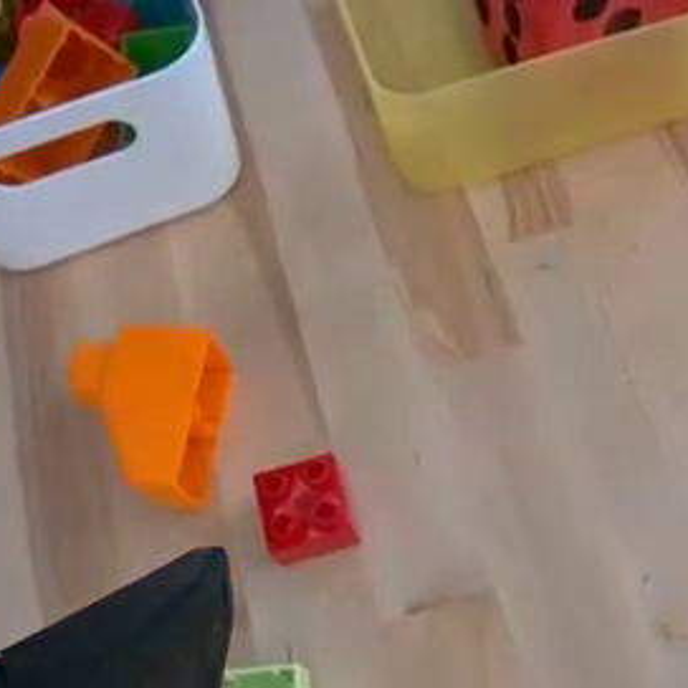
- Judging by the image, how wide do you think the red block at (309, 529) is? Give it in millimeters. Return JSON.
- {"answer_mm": 30}
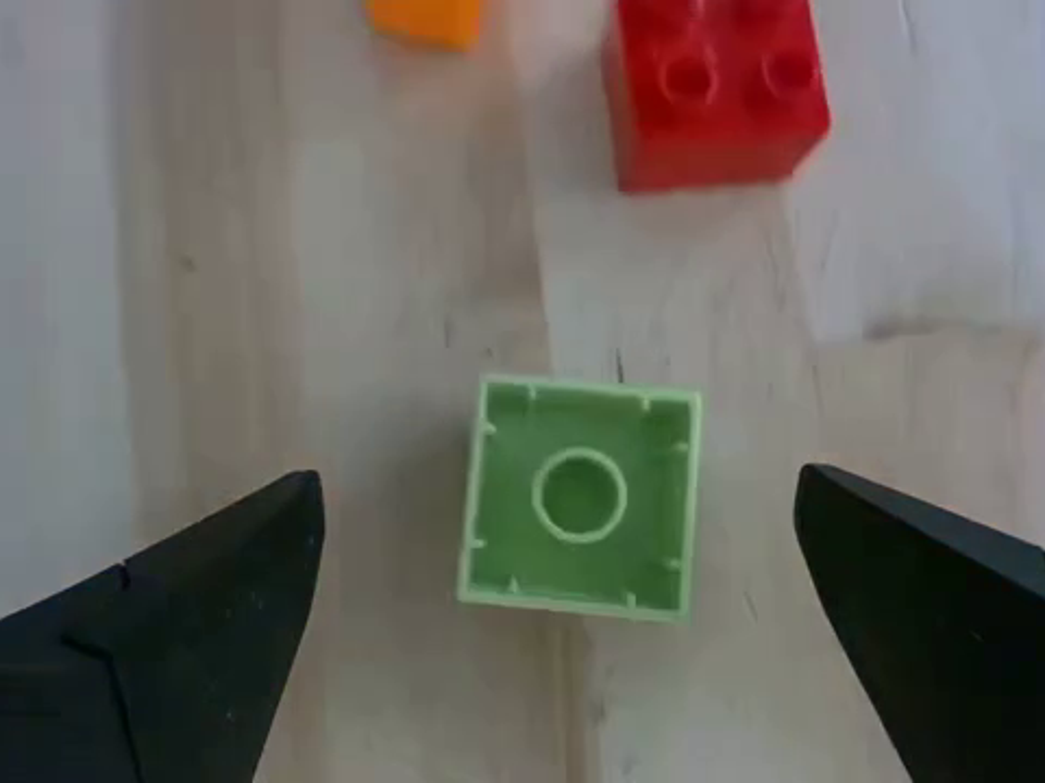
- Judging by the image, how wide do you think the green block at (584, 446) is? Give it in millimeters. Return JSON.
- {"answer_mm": 32}
